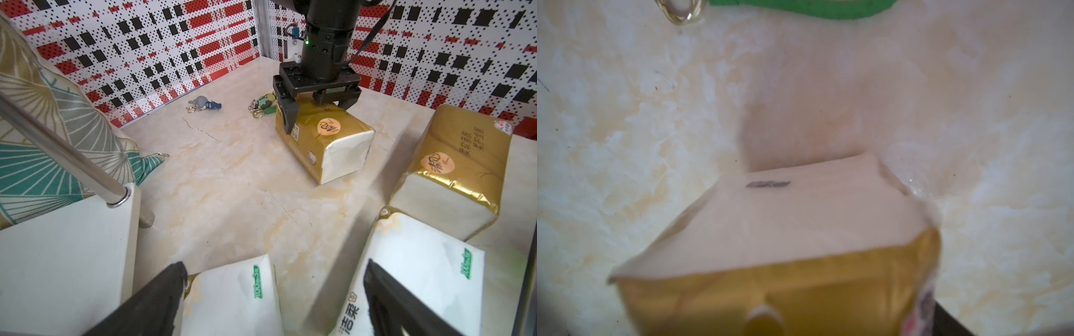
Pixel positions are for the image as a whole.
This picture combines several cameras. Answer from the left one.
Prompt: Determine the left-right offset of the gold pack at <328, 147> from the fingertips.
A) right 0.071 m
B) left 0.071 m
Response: A

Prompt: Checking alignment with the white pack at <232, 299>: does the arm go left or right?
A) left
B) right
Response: A

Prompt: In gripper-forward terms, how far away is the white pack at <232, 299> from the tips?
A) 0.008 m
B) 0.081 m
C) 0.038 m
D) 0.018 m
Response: C

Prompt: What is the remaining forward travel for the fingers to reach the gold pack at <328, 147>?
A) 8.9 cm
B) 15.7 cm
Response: B

